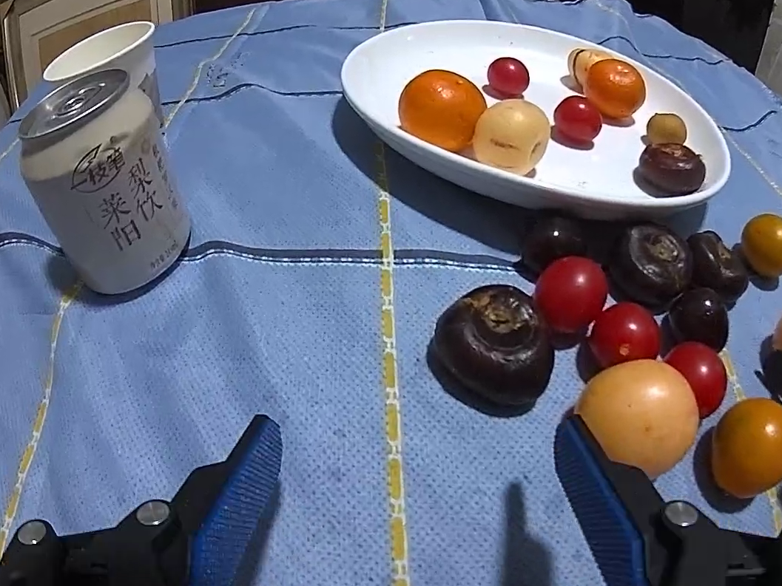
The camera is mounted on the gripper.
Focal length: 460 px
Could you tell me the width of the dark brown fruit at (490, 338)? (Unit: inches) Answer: 2 in
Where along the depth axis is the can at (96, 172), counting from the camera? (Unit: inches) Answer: 5 in
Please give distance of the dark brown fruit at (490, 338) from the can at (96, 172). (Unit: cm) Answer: 16 cm
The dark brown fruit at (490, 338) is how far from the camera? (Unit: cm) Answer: 15 cm
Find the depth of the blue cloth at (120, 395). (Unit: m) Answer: 0.15 m
